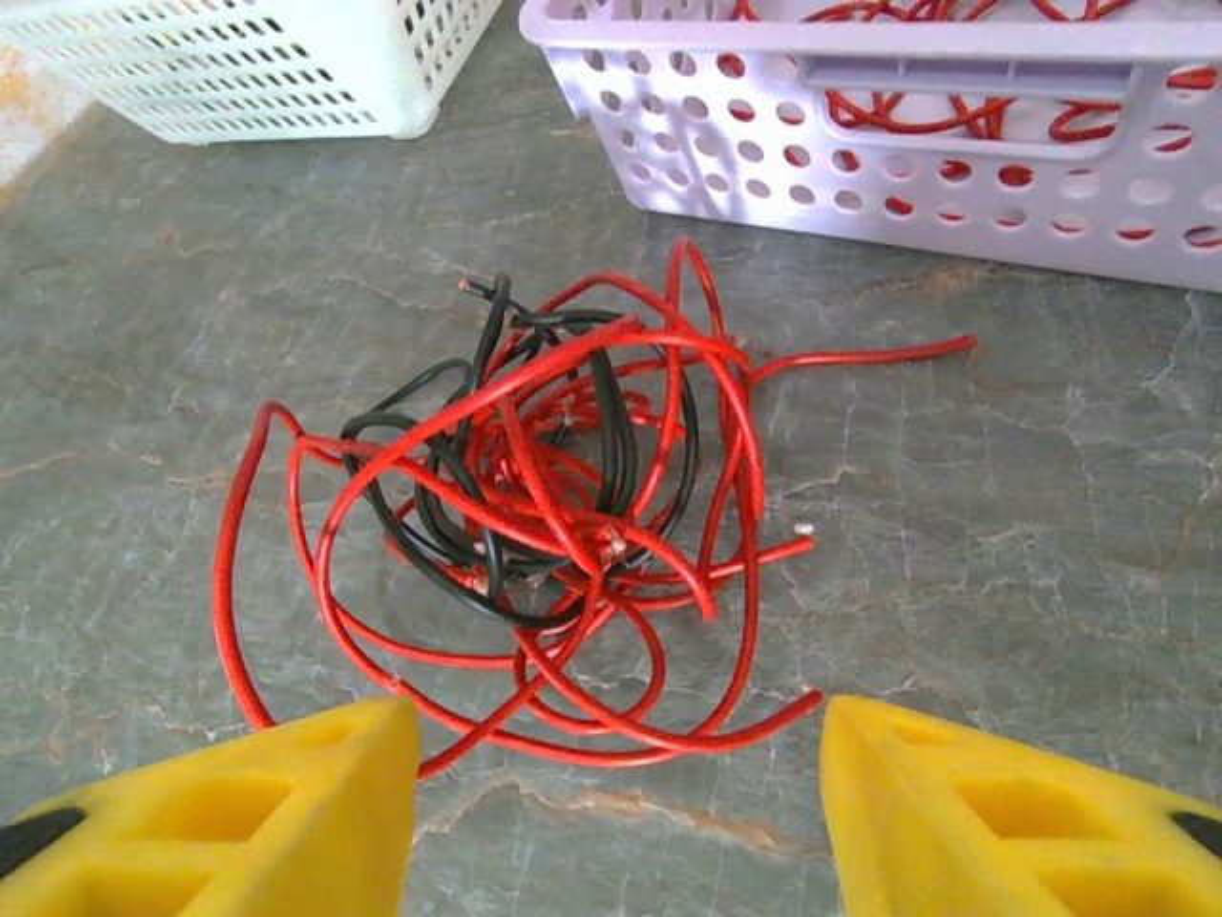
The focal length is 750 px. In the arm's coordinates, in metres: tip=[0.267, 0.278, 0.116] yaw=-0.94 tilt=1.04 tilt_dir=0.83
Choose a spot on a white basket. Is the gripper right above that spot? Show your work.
White basket: at (205, 71)
Where the gripper would land: (758, 814)
Error right in the picture ≈ -0.205 m
Error up in the picture ≈ 0.299 m
Picture right, in the arm's axes = (cos(yaw), sin(yaw)) = (cos(-0.94), sin(-0.94)) = (0.590, -0.808)
Picture up, in the arm's axes = (-sin(yaw), cos(yaw)) = (0.808, 0.590)
Move = error right × picture right + error up × picture up = -0.205 × (0.590, -0.808) + 0.299 × (0.808, 0.590) = (0.121, 0.342) m
New position = tip + move = (0.267, 0.278) + (0.121, 0.342) = (0.388, 0.620) m
Length of the move = √(0.121² + 0.342²) = 0.363 m
Lined up (within 0.02 m)? 0.363 ≥ 0.02, so no
